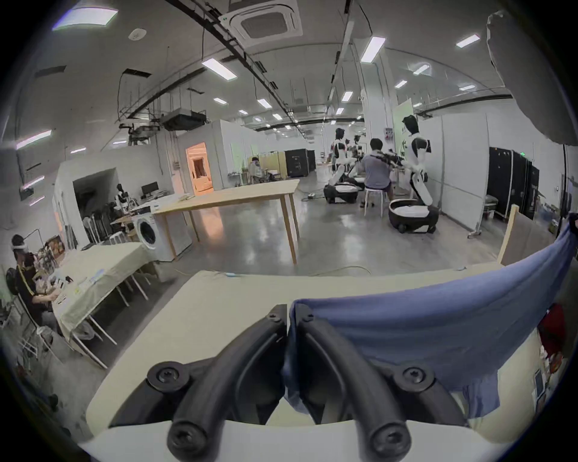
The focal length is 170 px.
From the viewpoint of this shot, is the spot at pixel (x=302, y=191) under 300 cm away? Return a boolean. False
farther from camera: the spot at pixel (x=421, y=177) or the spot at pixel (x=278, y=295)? That would be the spot at pixel (x=421, y=177).
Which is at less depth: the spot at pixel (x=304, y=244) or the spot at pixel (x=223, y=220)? Looks like the spot at pixel (x=304, y=244).
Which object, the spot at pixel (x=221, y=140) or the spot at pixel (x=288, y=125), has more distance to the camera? Looks like the spot at pixel (x=288, y=125).
